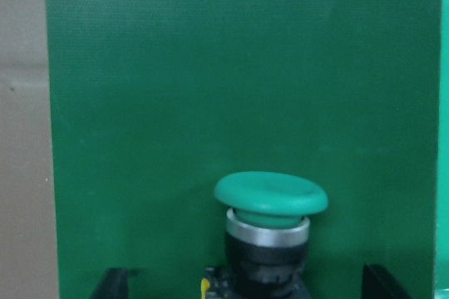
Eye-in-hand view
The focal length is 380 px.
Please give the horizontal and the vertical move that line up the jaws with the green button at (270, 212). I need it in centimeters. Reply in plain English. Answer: The lateral and vertical move bringing the gripper in line with the green button at (270, 212) is 0.8 centimeters right and 3.4 centimeters up.
